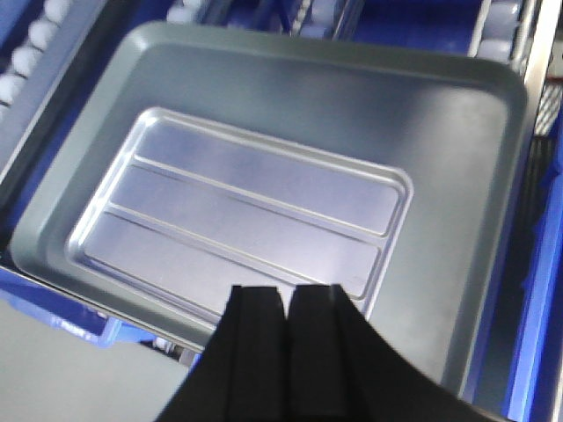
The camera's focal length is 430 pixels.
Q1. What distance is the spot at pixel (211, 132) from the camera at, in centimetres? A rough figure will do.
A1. 35 cm.

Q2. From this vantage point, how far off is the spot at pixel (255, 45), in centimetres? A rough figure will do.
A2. Maybe 36 cm.

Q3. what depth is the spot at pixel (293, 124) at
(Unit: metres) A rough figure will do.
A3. I'd say 0.33 m.

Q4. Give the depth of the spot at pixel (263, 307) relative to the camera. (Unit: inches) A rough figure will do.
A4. I'd estimate 4 in.

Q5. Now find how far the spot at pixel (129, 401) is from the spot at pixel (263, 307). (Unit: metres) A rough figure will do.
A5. Somewhere around 1.20 m.

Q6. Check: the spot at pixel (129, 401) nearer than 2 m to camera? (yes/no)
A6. Yes.

